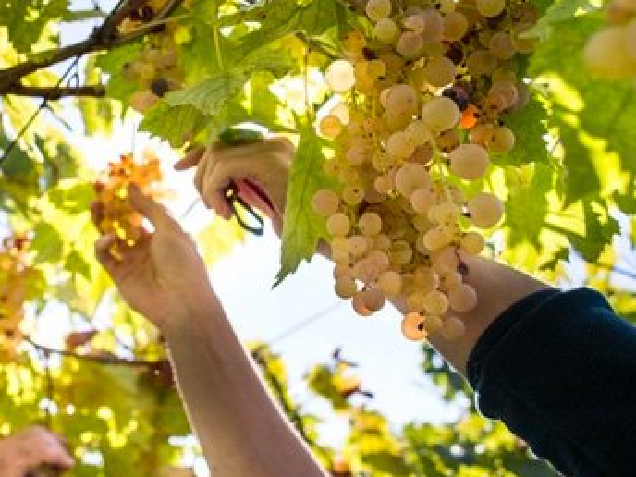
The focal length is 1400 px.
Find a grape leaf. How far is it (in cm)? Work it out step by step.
Pixel: (302, 202)
Edges: (285, 278), (313, 124)
Size in the image = √((313 − 285)² + (278 − 124)²) = 157 px
True size ≈ 10.1 cm
Distance from the camera = focal length × true size ÷ size in the image = 1400 × 10.1 ÷ 157 = 90.1 cm
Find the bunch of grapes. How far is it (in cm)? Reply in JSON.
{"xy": [418, 130], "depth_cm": 78.8}
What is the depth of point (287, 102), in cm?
107.1
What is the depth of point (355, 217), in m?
0.851
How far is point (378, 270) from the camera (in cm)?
83.0
